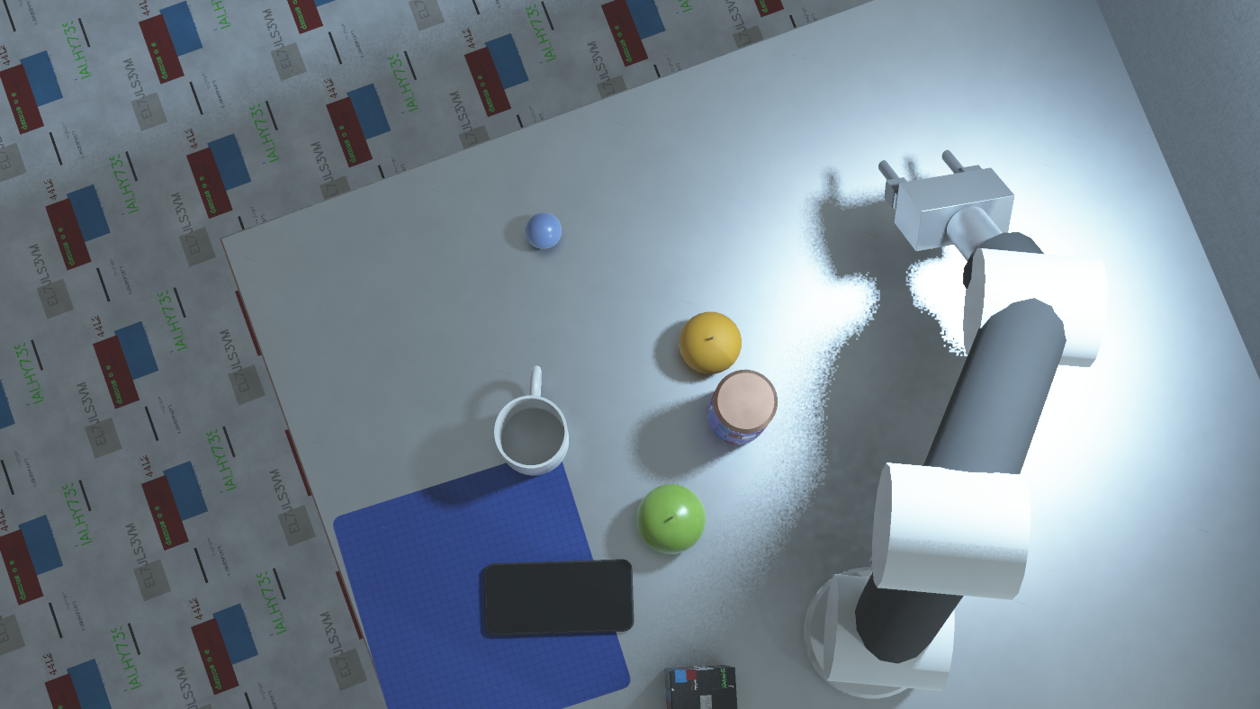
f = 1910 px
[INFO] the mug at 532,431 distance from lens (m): 2.06
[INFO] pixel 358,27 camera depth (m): 2.93
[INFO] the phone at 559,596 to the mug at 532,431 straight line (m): 0.18
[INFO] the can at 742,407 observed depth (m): 1.95
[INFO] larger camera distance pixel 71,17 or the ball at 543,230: pixel 71,17
